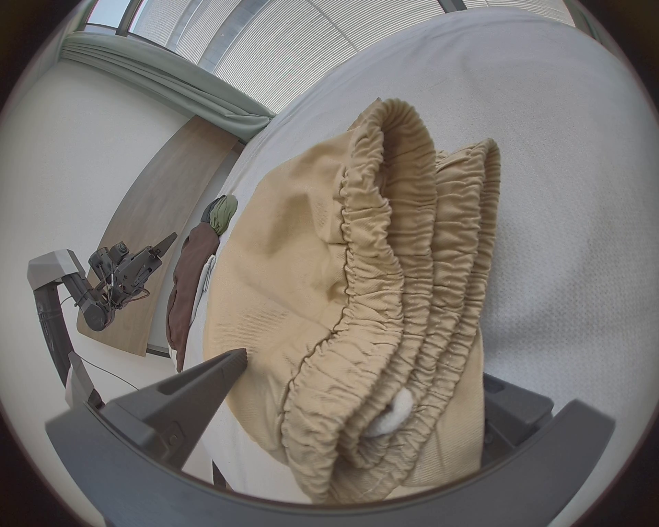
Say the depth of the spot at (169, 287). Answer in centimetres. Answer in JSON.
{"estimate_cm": 70.0}

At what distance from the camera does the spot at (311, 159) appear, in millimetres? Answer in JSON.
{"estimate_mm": 113}

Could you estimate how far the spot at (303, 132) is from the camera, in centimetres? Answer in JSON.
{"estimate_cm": 28.9}

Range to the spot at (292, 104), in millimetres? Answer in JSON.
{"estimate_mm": 678}

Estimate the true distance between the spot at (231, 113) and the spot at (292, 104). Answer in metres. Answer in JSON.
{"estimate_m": 0.526}

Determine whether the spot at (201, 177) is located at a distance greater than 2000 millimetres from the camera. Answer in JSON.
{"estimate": false}

